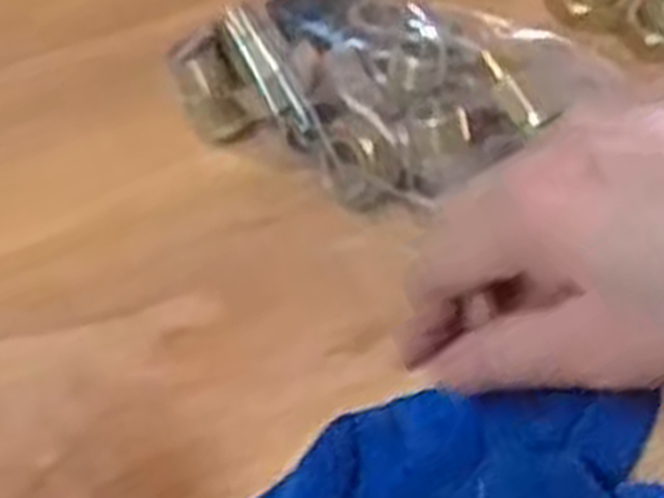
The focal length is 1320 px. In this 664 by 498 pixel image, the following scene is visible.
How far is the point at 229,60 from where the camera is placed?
0.467 m

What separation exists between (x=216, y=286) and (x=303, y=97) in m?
0.074

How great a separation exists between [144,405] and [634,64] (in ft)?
0.873

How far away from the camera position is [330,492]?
13.52 inches

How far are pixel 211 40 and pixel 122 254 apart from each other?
81 mm

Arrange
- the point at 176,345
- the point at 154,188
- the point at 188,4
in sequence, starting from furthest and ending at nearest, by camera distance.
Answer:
the point at 188,4 > the point at 154,188 > the point at 176,345

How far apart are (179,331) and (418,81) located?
13.2cm

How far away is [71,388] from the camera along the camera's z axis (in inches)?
15.73

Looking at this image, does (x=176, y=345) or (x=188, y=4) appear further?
(x=188, y=4)

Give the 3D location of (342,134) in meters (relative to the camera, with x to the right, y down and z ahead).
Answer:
(0.004, -0.039, 0.447)

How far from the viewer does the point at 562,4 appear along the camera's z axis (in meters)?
0.555

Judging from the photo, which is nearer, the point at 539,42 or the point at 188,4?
the point at 539,42

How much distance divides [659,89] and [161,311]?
240mm

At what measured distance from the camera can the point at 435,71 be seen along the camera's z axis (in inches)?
19.01

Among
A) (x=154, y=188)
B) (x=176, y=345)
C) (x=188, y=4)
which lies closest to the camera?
(x=176, y=345)

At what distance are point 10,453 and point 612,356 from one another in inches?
7.02

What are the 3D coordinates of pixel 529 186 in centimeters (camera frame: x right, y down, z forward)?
(4.5, -1.4, 29.9)

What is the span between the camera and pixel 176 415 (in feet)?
1.296

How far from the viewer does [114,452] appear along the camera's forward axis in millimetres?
385

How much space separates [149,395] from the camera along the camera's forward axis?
0.400 meters

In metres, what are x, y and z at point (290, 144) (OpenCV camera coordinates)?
(-0.015, -0.037, 0.473)

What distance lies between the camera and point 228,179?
474 millimetres
